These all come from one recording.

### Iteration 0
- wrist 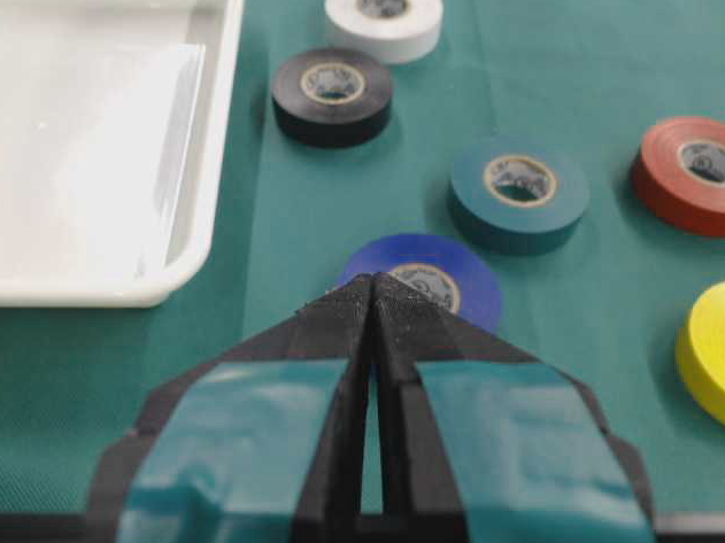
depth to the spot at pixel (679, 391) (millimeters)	316

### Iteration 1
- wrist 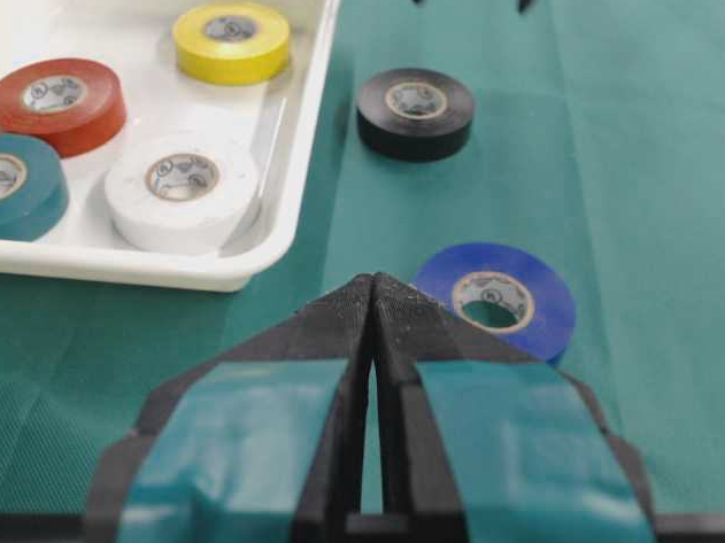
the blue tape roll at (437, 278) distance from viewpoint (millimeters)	301
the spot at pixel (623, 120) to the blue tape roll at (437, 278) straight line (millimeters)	180
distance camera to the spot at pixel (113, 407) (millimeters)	262
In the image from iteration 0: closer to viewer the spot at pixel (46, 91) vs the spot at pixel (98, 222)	spot at pixel (98, 222)
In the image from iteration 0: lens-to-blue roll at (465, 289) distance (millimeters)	327
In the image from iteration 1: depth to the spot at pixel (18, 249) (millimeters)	267
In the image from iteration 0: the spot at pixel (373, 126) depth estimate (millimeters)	401
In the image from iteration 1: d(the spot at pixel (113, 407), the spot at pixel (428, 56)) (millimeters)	284
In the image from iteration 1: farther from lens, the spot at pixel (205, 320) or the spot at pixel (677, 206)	spot at pixel (677, 206)
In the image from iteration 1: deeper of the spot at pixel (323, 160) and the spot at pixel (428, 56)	spot at pixel (428, 56)
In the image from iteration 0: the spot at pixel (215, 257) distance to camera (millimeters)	347
